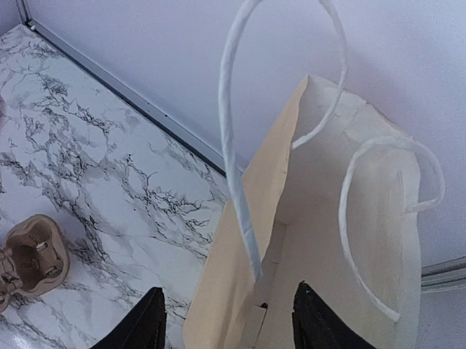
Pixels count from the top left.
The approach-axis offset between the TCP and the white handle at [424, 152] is 13.0 cm.
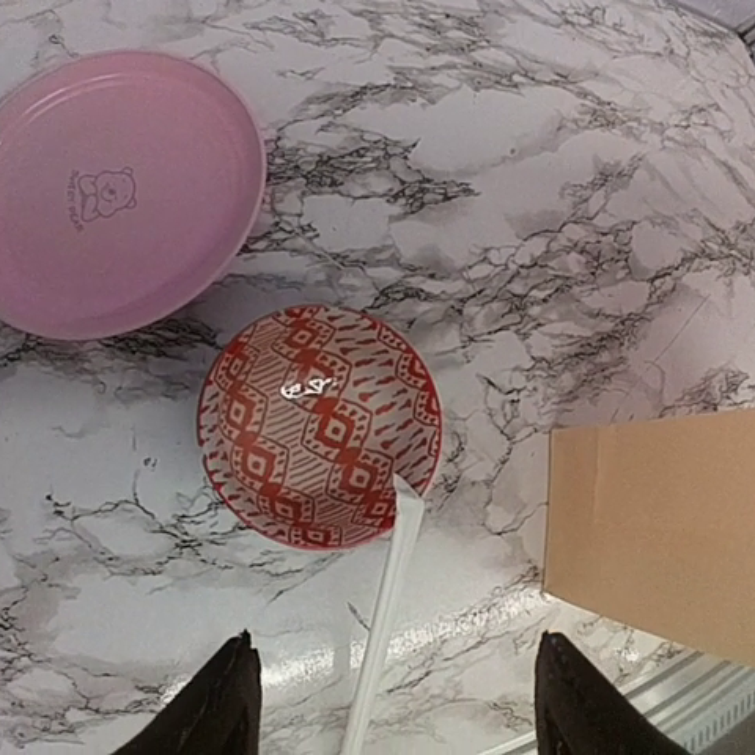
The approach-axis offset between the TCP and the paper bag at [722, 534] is 9.0 cm.
